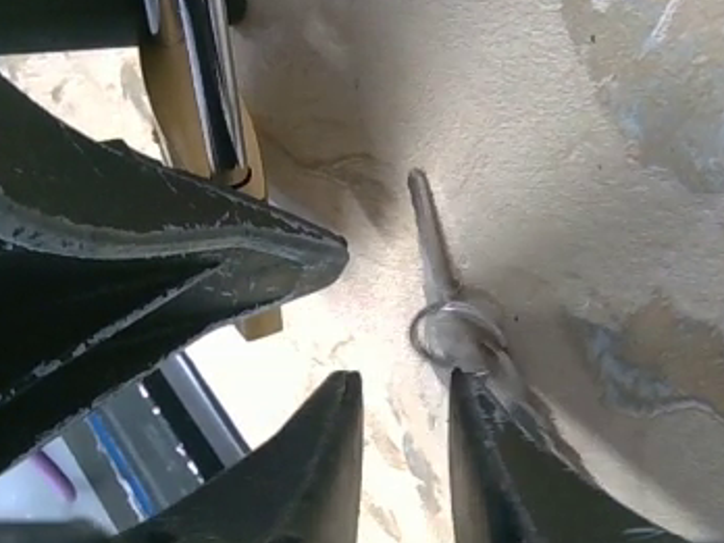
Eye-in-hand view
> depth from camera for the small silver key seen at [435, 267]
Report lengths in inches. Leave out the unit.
6.4
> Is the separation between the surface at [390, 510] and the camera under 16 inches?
yep
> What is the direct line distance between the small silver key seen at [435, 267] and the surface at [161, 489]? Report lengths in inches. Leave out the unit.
8.1
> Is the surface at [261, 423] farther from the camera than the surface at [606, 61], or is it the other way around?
surface at [261, 423]
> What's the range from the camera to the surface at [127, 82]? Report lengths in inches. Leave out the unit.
9.3
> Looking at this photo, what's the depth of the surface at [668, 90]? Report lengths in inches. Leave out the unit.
4.4
